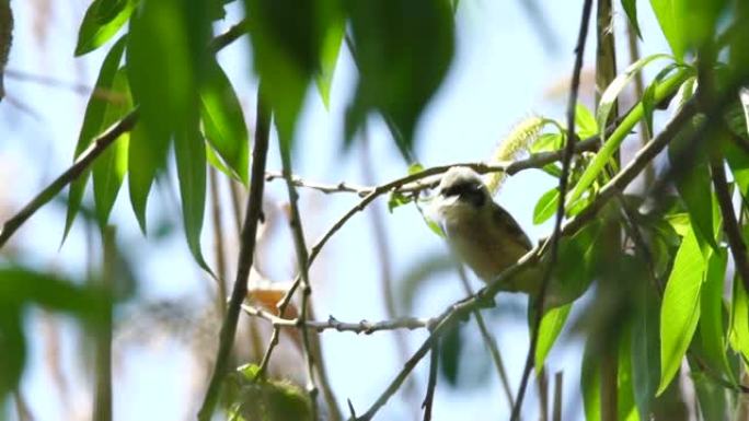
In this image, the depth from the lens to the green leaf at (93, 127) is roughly 951 mm.
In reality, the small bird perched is 39 mm wide.
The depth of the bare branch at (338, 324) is 1013 mm.
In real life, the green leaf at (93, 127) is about 91 mm long.
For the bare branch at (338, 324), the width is 4 mm.
